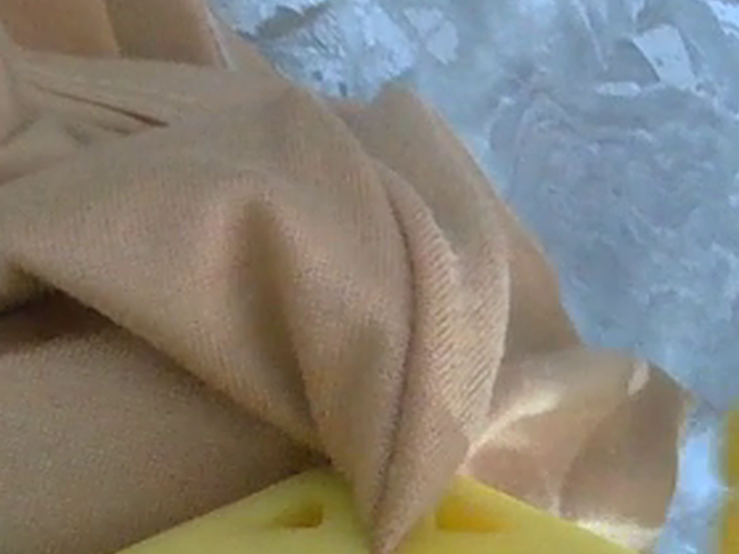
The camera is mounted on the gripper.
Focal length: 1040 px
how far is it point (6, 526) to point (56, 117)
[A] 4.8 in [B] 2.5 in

B

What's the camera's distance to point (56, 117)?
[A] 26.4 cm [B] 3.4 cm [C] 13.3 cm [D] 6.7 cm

C

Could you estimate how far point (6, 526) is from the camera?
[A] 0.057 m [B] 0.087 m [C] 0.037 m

B

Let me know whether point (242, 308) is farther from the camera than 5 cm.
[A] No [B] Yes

B

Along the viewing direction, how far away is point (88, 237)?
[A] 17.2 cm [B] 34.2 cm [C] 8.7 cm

C

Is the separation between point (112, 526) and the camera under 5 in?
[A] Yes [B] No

A

